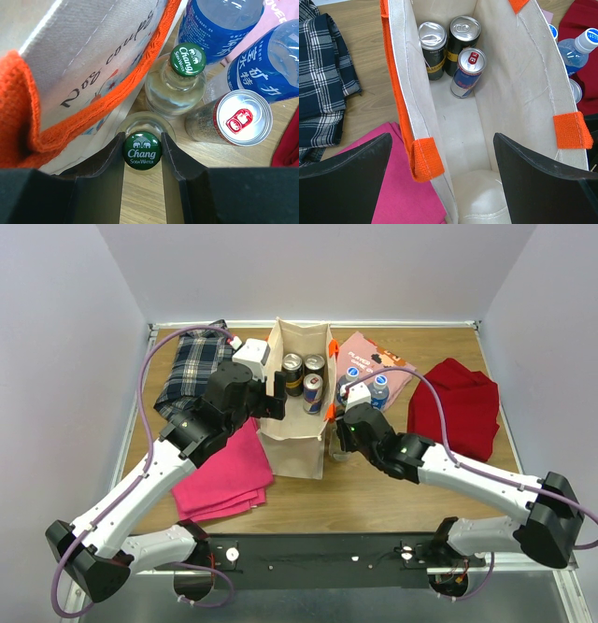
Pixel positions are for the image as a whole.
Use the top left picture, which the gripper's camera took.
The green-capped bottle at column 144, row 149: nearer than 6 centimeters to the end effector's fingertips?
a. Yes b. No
a. Yes

